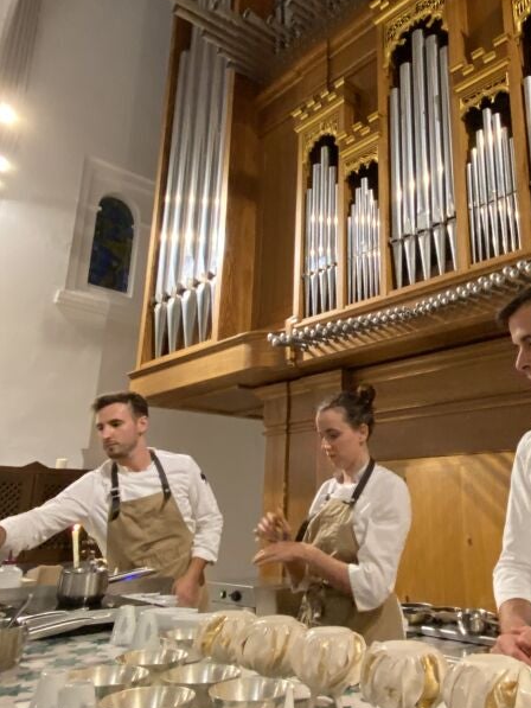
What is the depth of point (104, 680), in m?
1.293
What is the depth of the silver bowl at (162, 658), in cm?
137.1
